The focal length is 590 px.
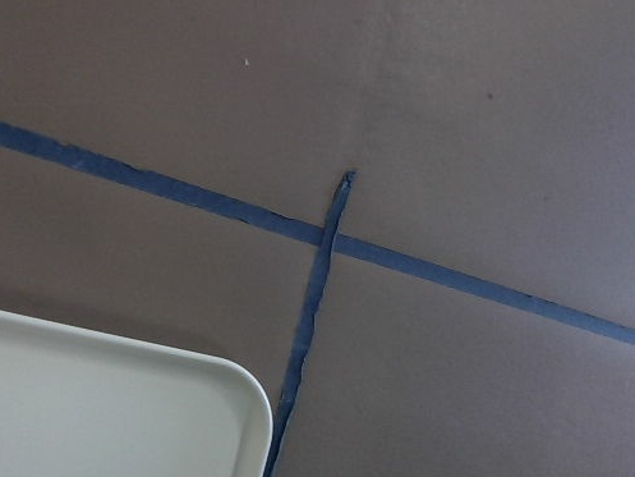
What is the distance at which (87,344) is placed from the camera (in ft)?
0.829

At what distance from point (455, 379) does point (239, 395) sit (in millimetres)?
129

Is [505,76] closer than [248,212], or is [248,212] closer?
[248,212]

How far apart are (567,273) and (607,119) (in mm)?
106

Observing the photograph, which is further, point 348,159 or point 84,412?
point 348,159

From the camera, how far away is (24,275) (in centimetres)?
24.9

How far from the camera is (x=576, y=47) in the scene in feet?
1.271

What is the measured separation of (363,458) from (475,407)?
0.250 feet

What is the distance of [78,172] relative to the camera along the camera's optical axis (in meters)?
0.261

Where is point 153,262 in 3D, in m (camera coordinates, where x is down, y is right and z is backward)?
(0.011, -0.075, -0.271)

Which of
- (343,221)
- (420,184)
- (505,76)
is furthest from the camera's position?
(505,76)

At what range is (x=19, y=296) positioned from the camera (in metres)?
0.247

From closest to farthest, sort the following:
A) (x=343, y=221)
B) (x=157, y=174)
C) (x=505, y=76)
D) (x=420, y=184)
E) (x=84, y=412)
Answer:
(x=84, y=412) < (x=157, y=174) < (x=343, y=221) < (x=420, y=184) < (x=505, y=76)

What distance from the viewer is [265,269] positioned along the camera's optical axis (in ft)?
0.962

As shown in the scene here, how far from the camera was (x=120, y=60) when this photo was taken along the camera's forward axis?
0.271 metres

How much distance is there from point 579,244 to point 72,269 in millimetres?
299

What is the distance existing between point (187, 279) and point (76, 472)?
0.096 metres

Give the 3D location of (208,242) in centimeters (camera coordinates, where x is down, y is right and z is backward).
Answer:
(0.2, -5.2, -28.3)

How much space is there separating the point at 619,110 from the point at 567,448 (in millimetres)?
221

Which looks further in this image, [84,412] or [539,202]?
[539,202]

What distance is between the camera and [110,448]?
25.5 cm

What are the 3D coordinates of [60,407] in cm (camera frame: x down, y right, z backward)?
(7.2, -11.0, -24.9)

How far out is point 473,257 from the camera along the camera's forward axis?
0.345 meters
